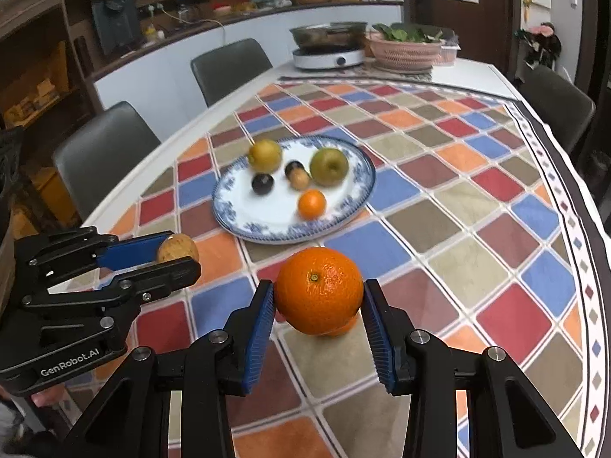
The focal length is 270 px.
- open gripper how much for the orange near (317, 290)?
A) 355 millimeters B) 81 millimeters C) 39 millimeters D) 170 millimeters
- C
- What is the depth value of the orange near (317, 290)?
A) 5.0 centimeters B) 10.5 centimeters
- B
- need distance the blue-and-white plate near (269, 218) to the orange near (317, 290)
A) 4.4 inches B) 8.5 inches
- B
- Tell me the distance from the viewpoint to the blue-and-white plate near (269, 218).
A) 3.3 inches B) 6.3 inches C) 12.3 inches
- C
